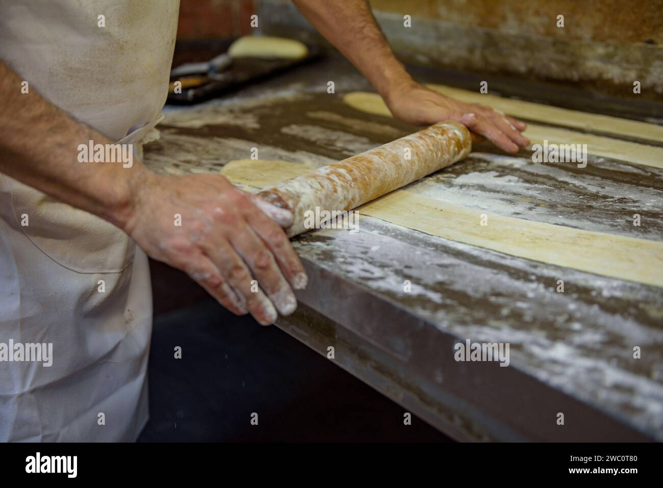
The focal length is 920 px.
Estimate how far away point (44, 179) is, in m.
0.910
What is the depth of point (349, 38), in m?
1.351
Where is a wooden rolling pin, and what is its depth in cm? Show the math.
Location: (371, 172)
Endpoints: (278, 206), (470, 136)
Apparent size = √((470 - 278)² + (206 - 136)²) = 204 px
Actual size ≈ 24.0 cm
Depth = focal length × actual size / apparent size = 920 × 24.0 / 204 = 108.2 cm
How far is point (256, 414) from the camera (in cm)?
145.9
